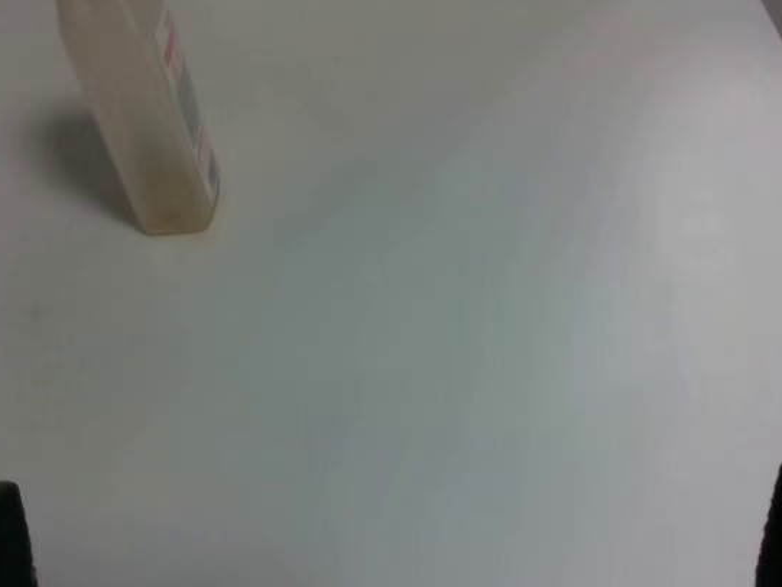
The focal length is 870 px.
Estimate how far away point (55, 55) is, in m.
0.64
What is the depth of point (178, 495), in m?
0.41
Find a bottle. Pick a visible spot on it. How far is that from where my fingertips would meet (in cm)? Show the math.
Where the fingertips would meet: pixel (408, 563), depth: about 12.0 cm
Bottle: pixel (146, 119), depth: about 44.2 cm
Forward = object depth - fingertip depth = 44.2 - 12.0 = 32.2 cm
Right of the fingertips: about -11.9 cm
Down from the fingertips: about -14.2 cm
Distance = sqrt(forward^2 + right^2 + down^2) = sqrt(32.2^2 + (-11.9)^2 + (-14.2)^2) = 37.1 cm
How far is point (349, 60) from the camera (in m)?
0.62
